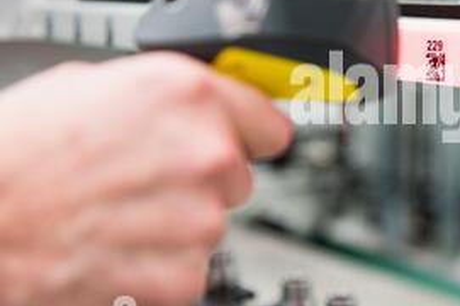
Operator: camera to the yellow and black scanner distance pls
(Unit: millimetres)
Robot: 648
